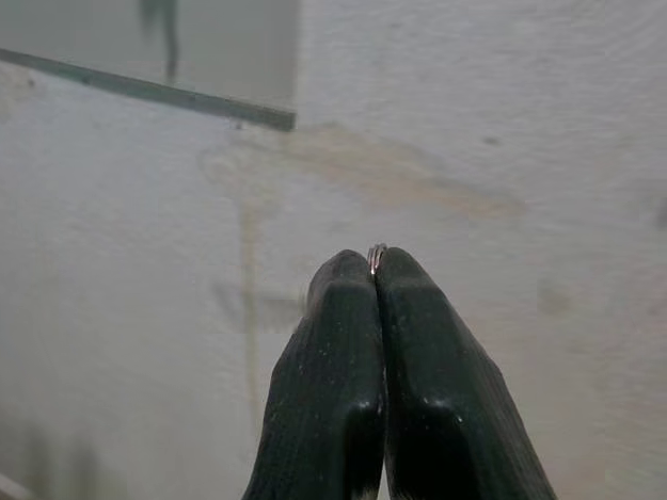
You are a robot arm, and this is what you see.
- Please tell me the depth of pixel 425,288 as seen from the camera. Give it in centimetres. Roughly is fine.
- Around 8 cm.
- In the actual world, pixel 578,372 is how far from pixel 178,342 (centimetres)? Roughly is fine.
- 29 cm or so.
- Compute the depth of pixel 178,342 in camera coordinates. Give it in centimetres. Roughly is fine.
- The camera is 35 cm from pixel 178,342.
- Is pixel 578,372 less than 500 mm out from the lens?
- yes
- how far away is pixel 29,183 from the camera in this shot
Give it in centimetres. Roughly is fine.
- Estimated at 34 cm.
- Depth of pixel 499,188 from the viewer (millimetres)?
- It's 195 mm away.
